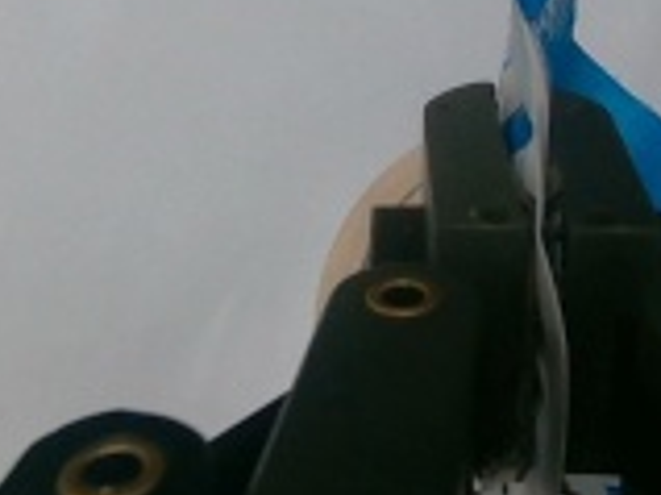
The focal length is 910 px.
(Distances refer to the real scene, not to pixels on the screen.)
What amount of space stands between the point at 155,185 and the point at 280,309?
0.168 ft

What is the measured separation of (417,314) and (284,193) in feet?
0.62

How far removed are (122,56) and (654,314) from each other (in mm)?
229

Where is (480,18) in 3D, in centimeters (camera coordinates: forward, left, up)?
(27.2, -4.7, 7.1)

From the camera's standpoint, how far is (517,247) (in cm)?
8.7

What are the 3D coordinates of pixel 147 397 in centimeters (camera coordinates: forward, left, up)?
(25.2, 4.7, -3.9)

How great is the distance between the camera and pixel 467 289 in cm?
8.0

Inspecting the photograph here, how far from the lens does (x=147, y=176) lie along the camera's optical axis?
10.49 inches

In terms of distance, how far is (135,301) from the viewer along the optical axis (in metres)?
0.26

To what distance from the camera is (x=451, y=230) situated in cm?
8.8

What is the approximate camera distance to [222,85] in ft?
0.89

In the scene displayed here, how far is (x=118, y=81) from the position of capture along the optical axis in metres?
0.27

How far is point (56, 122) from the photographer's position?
27.2 centimetres

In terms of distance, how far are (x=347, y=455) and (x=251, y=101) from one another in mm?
216

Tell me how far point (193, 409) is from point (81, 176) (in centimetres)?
7.4

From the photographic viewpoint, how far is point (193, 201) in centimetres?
26.4

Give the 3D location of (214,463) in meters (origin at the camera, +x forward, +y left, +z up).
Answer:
(0.068, 0.008, -0.016)
